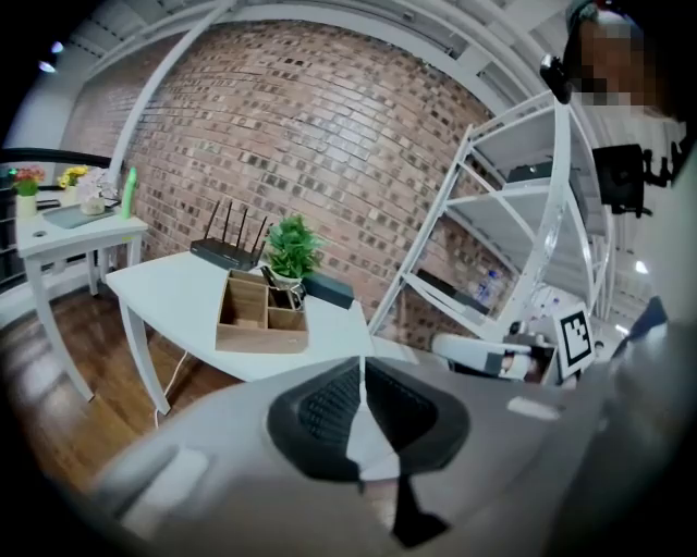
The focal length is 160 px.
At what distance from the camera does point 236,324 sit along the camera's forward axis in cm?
34.5

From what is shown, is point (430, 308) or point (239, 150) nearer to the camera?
point (239, 150)

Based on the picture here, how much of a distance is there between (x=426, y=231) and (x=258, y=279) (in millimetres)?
739

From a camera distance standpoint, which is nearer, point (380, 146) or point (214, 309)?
point (214, 309)

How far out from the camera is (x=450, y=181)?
0.694m

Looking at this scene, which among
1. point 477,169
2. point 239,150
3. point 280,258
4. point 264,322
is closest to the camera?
point 264,322

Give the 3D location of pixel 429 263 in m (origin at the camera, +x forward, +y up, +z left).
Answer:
(0.867, 0.075, -0.423)

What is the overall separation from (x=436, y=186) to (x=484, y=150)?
373 millimetres

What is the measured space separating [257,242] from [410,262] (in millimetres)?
735

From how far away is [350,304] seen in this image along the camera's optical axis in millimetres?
725

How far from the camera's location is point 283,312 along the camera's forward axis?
366 mm

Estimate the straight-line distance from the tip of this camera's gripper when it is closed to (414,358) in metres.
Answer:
0.924

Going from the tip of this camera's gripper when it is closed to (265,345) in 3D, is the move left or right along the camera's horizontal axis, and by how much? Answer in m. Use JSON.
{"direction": "left", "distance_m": 0.195}

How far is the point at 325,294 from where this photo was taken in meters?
0.700

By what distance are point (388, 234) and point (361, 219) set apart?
0.516 ft

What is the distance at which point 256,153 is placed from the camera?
24.67 inches

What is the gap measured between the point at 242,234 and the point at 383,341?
96.5 cm

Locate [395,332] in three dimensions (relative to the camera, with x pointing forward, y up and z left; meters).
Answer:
(0.967, -0.340, -0.260)

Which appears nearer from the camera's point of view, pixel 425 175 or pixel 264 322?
pixel 264 322

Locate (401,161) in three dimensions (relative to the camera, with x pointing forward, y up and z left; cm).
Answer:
(70.8, 58.1, -23.9)

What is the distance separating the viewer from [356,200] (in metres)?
0.747

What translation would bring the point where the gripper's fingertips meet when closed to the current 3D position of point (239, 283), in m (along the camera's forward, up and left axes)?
(0.223, 0.039, 0.270)

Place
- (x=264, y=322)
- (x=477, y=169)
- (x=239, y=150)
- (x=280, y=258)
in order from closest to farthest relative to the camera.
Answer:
(x=264, y=322) < (x=280, y=258) < (x=239, y=150) < (x=477, y=169)

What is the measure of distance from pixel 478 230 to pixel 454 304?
23.39 inches

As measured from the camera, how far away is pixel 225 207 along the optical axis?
680 mm

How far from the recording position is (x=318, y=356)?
0.396m

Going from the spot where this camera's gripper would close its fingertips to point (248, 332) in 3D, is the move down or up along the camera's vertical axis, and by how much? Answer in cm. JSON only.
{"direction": "down", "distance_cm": 5.4}
